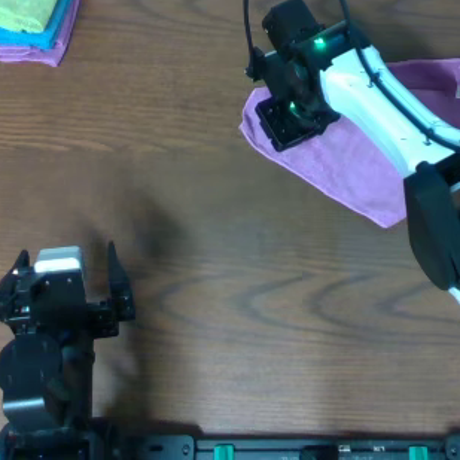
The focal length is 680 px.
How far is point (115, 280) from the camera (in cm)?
71.3
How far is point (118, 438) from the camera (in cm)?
70.1
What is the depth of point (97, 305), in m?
0.69
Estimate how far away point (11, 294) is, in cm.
69.0
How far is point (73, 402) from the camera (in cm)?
63.8
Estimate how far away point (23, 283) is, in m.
0.75
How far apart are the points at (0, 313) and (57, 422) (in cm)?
17.0
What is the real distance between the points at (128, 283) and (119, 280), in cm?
1.0
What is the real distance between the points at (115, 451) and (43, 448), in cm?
8.3
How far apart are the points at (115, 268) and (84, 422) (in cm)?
16.0
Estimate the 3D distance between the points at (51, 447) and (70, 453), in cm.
3.6
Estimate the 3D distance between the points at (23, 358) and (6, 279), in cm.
14.9
